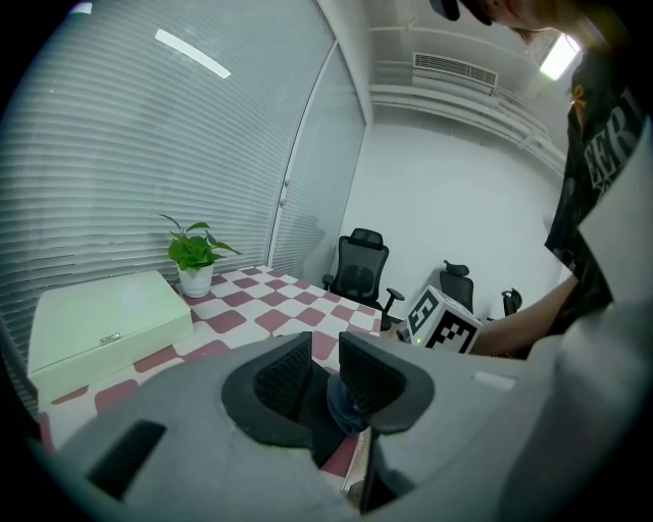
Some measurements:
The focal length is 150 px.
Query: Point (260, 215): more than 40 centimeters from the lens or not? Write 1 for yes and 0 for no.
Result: 1
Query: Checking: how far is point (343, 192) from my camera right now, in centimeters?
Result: That's 155 centimeters.
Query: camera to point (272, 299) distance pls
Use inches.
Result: Maybe 19 inches.
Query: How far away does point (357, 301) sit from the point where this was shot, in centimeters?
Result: 147 centimeters.
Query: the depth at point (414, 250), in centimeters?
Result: That's 167 centimeters.
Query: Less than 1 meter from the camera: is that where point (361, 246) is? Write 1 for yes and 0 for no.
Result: 0
